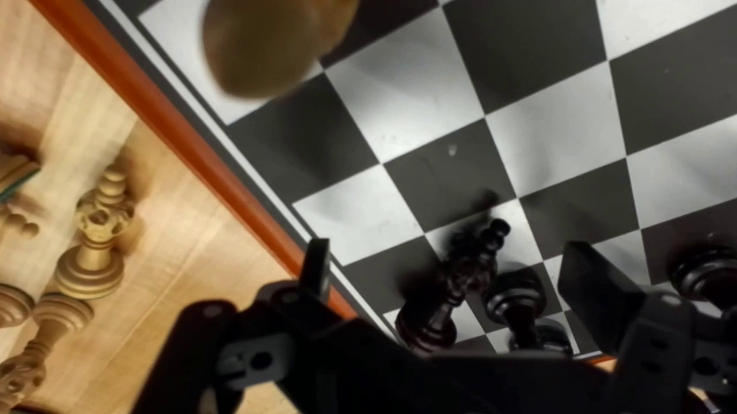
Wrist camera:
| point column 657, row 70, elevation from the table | 0.7 inches |
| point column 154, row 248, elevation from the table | 0.0 inches |
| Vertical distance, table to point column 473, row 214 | 0.7 inches |
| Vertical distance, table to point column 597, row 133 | 0.7 inches |
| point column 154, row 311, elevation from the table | 0.0 inches |
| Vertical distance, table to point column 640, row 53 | 0.7 inches |
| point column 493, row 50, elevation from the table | 0.7 inches |
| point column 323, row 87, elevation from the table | 0.8 inches |
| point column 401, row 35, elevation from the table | 0.8 inches |
